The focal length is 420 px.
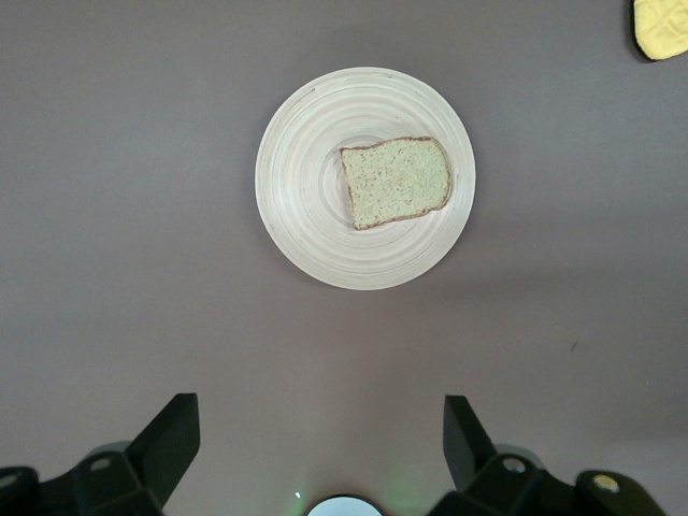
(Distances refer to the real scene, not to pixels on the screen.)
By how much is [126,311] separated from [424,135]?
52.2cm

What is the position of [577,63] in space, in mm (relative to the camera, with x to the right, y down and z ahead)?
(321, -277, 574)

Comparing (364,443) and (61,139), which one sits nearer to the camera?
(61,139)

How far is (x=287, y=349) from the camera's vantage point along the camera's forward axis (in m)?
0.660

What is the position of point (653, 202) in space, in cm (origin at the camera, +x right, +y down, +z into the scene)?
(45.1, -8.9, 60.9)

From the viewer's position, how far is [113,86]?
586mm

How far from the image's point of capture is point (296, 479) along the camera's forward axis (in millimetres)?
704

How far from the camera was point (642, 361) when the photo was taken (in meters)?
0.658

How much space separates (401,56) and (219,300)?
0.447 m

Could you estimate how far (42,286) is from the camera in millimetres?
643

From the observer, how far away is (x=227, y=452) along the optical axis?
0.695m

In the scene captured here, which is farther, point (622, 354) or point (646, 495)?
point (622, 354)

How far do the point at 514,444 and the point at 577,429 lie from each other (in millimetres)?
106

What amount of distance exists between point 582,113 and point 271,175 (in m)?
0.449

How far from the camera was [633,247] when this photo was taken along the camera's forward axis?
24.50 inches

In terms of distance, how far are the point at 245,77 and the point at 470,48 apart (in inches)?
12.47

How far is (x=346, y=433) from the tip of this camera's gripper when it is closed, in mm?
566

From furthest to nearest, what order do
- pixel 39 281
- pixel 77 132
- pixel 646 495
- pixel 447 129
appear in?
pixel 39 281, pixel 77 132, pixel 447 129, pixel 646 495

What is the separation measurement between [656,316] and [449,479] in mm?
422

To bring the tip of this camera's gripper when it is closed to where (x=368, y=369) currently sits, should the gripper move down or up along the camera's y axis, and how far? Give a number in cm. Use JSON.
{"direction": "down", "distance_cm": 10.8}

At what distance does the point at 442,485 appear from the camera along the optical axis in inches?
27.65

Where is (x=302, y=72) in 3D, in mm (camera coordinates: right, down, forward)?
(-63, -268, 586)

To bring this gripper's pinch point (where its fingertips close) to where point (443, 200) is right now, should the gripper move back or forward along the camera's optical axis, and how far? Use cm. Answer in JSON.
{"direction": "forward", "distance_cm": 40.9}

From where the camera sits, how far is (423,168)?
1.870 ft

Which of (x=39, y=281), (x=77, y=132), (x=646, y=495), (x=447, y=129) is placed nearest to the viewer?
(x=646, y=495)

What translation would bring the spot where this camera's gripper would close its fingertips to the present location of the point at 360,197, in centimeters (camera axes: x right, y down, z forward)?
(2.9, -15.5, 42.5)

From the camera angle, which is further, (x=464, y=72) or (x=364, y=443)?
(x=364, y=443)
